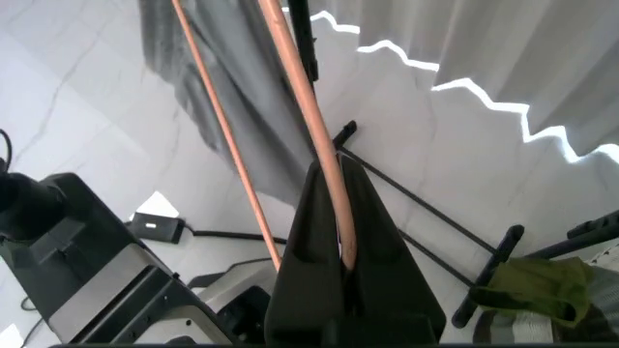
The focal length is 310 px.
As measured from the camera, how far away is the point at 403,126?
1.32m

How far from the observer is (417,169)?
1.24 meters

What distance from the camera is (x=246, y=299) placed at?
2.948ft

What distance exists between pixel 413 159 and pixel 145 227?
111.5 cm

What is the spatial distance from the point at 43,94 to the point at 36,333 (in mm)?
1251

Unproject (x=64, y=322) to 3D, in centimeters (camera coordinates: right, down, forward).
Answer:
(-33.2, 19.7, 41.3)

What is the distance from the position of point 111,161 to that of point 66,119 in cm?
43.1

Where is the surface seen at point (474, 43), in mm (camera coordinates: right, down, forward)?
(624, -503, 1167)

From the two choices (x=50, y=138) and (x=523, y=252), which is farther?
(x=50, y=138)

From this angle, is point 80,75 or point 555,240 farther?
point 80,75

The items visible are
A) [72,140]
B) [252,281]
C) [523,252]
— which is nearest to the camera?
[252,281]

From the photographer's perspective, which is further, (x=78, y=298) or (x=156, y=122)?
(x=156, y=122)

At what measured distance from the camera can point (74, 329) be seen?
1.336 feet

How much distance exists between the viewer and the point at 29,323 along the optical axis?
3.797ft

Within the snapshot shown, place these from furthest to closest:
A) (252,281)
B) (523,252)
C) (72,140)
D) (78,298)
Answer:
(72,140)
(523,252)
(252,281)
(78,298)

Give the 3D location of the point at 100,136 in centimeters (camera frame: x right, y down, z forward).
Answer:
(-102.9, -19.6, 150.7)

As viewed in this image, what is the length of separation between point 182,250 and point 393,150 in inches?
36.82

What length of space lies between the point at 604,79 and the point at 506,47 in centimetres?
29.9

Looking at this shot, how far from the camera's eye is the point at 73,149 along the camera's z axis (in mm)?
1486

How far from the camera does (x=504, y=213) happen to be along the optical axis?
112.1cm

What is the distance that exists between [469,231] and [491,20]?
2.428ft

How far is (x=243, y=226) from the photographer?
4.020 feet

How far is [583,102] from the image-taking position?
40.46 inches
